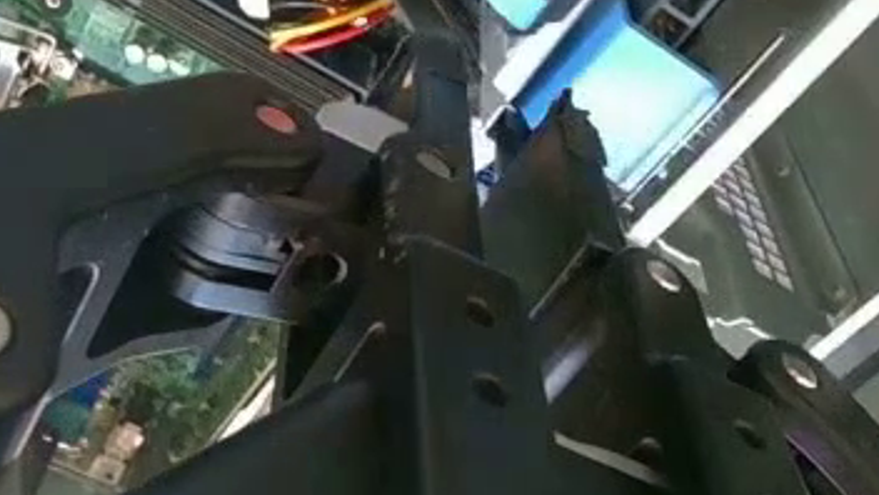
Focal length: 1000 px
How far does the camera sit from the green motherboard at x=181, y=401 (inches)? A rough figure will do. It's roughly 17 inches from the lens.
